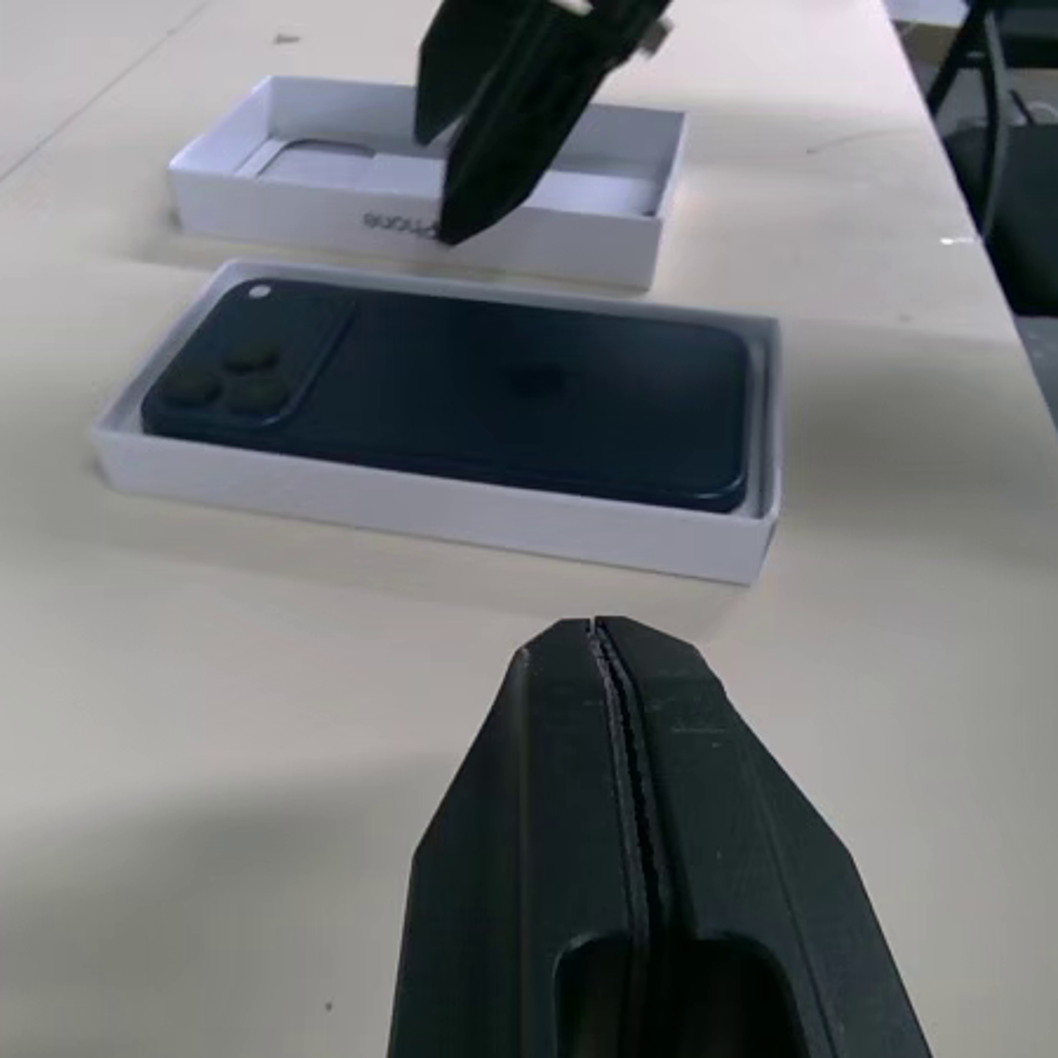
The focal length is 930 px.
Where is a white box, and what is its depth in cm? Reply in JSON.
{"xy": [685, 541], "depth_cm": 20.8}
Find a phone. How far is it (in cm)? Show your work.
Position in the image: (570, 400)
Endpoints: (179, 351), (751, 423)
Apparent size = sqrt((751 - 179)^2 + (423 - 351)^2) = 577 px
Physical size ≈ 14.6 cm
Distance from the camera = focal length * physical size / apparent size = 930 * 14.6 / 577 = 23.5 cm
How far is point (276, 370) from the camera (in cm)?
23.3
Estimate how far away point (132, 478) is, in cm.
22.5
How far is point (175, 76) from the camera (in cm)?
42.0
